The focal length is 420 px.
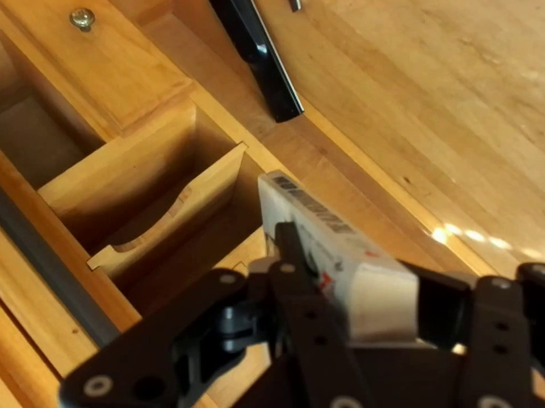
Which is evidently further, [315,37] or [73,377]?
[315,37]

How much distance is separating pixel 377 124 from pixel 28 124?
421 mm

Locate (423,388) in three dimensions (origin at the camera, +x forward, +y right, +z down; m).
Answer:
(0.085, 0.030, 0.037)

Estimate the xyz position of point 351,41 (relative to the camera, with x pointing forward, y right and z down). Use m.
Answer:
(0.431, 0.079, -0.165)

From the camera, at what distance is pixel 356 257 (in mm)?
116

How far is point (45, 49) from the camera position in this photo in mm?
359

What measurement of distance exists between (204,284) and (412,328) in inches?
2.12

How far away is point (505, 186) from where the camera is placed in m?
0.414

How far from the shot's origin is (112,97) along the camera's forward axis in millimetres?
353

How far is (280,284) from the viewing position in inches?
4.61

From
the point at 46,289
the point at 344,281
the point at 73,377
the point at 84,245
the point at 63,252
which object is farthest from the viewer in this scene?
the point at 84,245

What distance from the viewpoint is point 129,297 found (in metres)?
0.439

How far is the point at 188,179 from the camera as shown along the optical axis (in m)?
0.509

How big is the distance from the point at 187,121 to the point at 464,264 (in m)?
0.356

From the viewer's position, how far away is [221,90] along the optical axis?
57.4cm

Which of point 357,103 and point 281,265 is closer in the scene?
point 281,265

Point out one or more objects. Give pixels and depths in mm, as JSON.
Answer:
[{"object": "thick pale paperback book", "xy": [314, 212], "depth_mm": 157}, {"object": "curved divider", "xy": [172, 212], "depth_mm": 367}]

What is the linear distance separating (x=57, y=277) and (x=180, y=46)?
1.368ft
